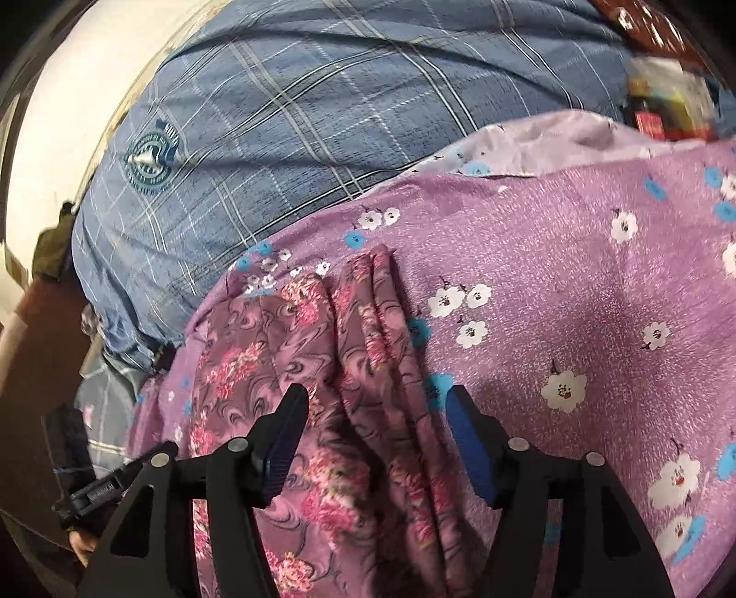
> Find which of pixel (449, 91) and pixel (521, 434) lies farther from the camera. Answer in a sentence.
The farther one is pixel (449, 91).
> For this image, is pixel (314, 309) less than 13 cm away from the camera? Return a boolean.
False
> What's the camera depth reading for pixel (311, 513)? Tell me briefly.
Somewhere near 12.3 cm.
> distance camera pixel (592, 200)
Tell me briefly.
Looks like 14.3 cm.
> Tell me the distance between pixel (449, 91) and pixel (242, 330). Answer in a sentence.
I'd say 32.9 cm.
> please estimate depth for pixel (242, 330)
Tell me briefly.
Roughly 23.9 cm.
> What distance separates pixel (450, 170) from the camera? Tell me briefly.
Depth: 25.2 cm.
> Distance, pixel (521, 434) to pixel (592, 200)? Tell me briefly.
About 16.6 cm apart.
